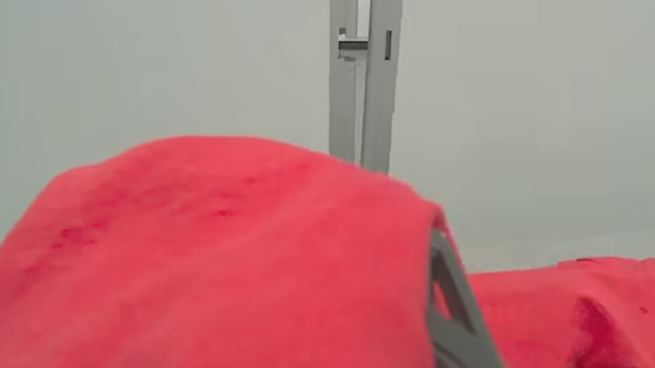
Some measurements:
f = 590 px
the spot at pixel x=508, y=67 z-depth:
73 cm
straight-line distance the spot at pixel x=508, y=67 to the spot at pixel x=609, y=145:
21 cm
range to the spot at pixel x=52, y=157:
69 cm
